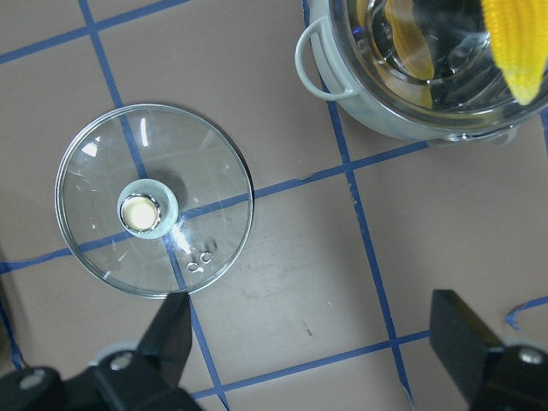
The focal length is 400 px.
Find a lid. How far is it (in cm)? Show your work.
Pixel: (155, 192)
Edge pixels: (58, 176), (250, 224)
Apparent size = √((250 - 58)² + (224 - 176)²) = 198 px
Physical size ≈ 23.8 cm
Distance from the camera = focal length × physical size / apparent size = 400 × 23.8 / 198 = 48.1 cm
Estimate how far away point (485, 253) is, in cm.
50.3
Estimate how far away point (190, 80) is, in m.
0.47
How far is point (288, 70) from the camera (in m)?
0.47
